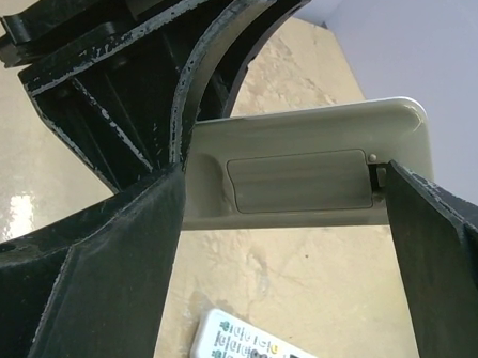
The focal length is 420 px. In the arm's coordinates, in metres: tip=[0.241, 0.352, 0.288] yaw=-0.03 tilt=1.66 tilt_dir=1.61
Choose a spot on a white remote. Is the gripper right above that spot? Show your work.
White remote: at (227, 344)
Going straight down, the gripper lands at: (241, 209)
Error right in the picture ≈ 0.119 m, after correcting for the viewing angle (in raw pixels, the point is left of the landing spot)
Error up in the picture ≈ 0.031 m, after correcting for the viewing angle (in raw pixels, the point is below the landing spot)
Picture right, in the arm's axes = (cos(yaw), sin(yaw)) = (cos(-0.03), sin(-0.03)) = (1.000, -0.030)
Picture up, in the arm's axes = (-sin(yaw), cos(yaw)) = (0.030, 1.000)
Move = error right × picture right + error up × picture up = 0.119 × (1.000, -0.030) + 0.031 × (0.030, 1.000) = (0.120, 0.027) m
New position = tip + move = (0.241, 0.352) + (0.120, 0.027) = (0.361, 0.379) m
Distance to move = √(0.120² + 0.027²) = 0.123 m
Lined up (within 0.02 m)? 0.123 ≥ 0.02, so no
